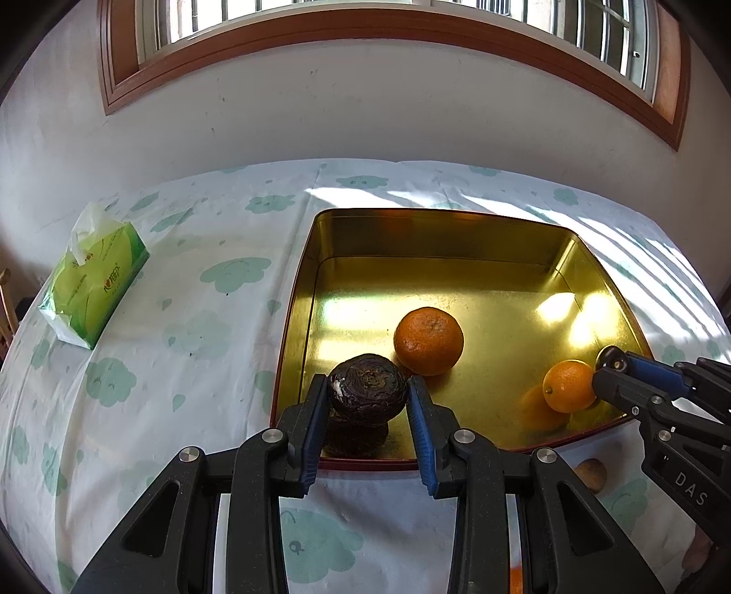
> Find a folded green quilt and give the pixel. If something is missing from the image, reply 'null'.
null
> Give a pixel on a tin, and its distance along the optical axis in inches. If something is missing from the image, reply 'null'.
(457,229), 8.6 inches
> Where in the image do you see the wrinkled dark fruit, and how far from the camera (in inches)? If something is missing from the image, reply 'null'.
(368,386), 4.2 inches
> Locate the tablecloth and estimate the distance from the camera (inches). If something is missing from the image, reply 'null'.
(183,320), 7.7 inches
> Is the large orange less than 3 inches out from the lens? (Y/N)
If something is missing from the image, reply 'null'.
N
